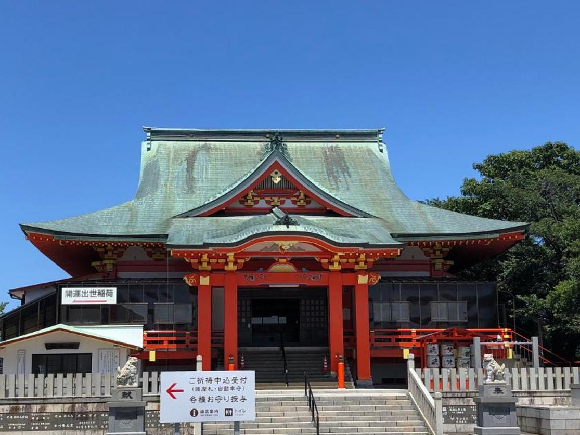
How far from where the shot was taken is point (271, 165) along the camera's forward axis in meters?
29.5

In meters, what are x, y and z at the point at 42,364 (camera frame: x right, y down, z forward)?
(-8.25, 4.91, 24.38)

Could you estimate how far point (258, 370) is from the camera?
86.5 ft

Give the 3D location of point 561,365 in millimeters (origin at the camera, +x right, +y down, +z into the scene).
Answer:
(12963, 7100, 35612)

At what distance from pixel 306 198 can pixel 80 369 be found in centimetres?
1114

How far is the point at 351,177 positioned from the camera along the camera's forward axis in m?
34.4

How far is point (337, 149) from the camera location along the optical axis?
35889 mm

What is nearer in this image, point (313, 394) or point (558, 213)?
point (313, 394)

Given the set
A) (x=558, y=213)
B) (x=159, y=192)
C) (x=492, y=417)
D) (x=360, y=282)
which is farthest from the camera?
(x=558, y=213)

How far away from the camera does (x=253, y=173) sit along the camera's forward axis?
29.2 meters

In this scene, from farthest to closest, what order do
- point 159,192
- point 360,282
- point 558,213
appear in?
point 558,213
point 159,192
point 360,282

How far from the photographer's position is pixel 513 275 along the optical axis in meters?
37.2

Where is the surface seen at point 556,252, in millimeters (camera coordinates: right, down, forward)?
(13026, 1756, 36742)

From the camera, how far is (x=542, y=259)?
36.8 meters

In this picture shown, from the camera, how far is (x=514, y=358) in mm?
26529

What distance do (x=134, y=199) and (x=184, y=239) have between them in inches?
239

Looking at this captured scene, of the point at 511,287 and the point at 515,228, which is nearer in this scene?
the point at 515,228

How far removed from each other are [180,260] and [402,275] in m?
8.93

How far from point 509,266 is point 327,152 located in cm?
1068

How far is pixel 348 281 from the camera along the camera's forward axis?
85.8 feet

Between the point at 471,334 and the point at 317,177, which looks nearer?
the point at 471,334

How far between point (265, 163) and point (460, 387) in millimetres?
12023

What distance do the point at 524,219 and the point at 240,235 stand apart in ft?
66.3
